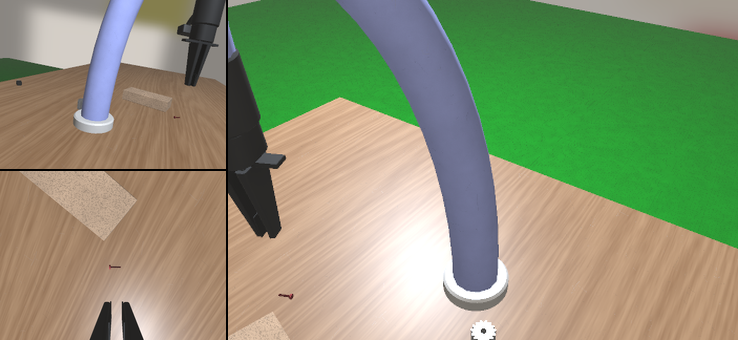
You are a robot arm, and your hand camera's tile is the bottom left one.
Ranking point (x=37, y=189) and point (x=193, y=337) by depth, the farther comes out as point (x=193, y=337).
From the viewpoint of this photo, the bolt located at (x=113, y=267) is 23.5 cm away.
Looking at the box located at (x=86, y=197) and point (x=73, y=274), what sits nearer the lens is the box located at (x=86, y=197).
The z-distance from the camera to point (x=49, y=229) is 23.2 cm.
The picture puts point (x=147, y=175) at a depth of 21.3 cm.
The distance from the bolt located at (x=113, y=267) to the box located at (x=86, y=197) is 10.8 cm.
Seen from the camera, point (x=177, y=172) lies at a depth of 21.1 cm.
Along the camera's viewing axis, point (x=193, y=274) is 23.7 cm out.
